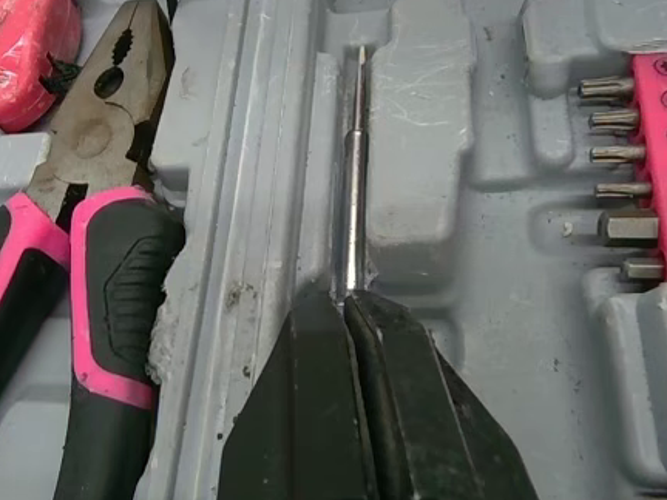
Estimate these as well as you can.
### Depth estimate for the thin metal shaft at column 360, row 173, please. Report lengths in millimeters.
Roughly 120 mm from the viewpoint.

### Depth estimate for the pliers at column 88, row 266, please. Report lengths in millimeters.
Roughly 110 mm from the viewpoint.

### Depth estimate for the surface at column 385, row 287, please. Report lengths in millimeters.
Roughly 113 mm from the viewpoint.

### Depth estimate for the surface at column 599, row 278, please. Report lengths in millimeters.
Roughly 109 mm from the viewpoint.

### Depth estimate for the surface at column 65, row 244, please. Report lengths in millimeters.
Roughly 122 mm from the viewpoint.

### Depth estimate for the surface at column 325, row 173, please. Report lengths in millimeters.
Roughly 118 mm from the viewpoint.

